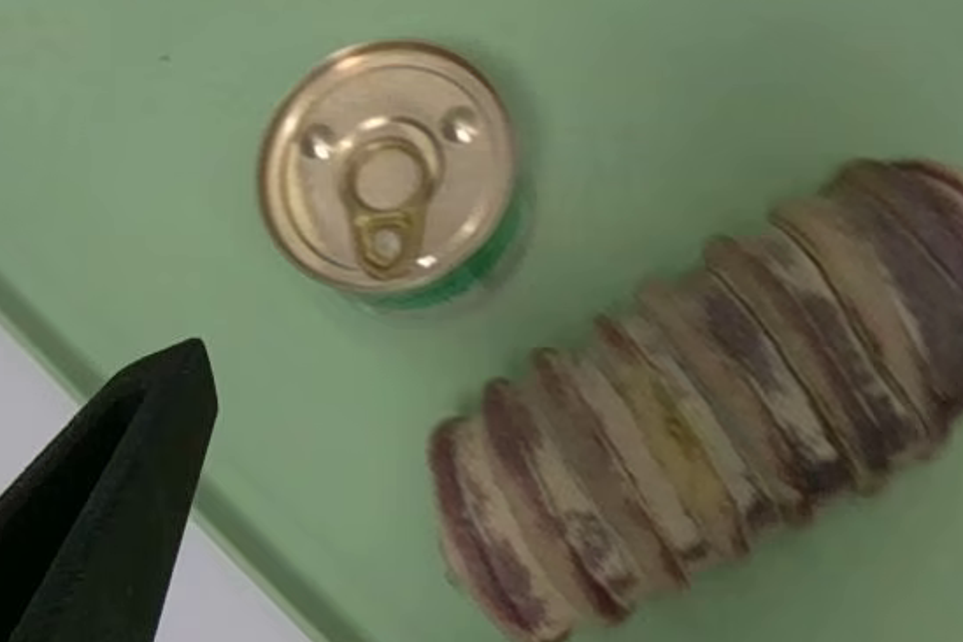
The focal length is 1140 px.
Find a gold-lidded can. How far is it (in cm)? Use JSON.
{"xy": [385, 174], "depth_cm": 28.2}
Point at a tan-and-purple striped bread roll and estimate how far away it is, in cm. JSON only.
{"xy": [790, 367], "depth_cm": 25.0}
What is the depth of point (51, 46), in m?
0.34
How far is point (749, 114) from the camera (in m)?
0.30
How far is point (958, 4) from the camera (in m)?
0.30
